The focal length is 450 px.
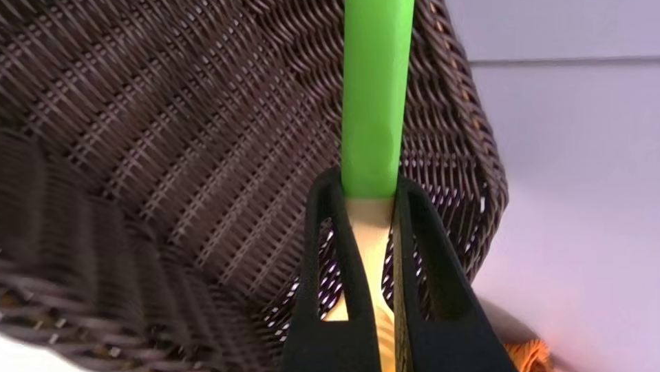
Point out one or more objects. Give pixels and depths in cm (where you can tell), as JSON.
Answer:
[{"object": "spoon", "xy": [378, 71]}, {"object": "woven basket floor", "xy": [134, 119], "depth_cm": 21.7}]

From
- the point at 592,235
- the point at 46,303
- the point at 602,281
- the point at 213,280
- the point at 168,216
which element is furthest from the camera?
the point at 602,281

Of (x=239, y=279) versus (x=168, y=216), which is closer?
(x=168, y=216)

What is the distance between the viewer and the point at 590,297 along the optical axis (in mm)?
338

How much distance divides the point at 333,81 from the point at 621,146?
15.7 cm

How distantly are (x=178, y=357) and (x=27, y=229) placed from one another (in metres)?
0.063

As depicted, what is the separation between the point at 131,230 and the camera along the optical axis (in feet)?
0.693

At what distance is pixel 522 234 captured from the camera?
326 millimetres

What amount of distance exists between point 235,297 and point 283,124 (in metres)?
0.111

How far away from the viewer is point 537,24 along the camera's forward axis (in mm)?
194

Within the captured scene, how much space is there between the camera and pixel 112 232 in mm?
189

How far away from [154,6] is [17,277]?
0.150m

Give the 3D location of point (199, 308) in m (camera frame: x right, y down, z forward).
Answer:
(-0.061, 0.057, 0.204)

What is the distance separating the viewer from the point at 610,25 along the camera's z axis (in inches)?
6.91

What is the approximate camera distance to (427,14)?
0.206m

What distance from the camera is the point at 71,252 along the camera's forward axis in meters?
0.143

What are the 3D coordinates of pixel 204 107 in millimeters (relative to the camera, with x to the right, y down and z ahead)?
(-68, -42, 241)

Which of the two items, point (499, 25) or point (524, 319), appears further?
point (524, 319)
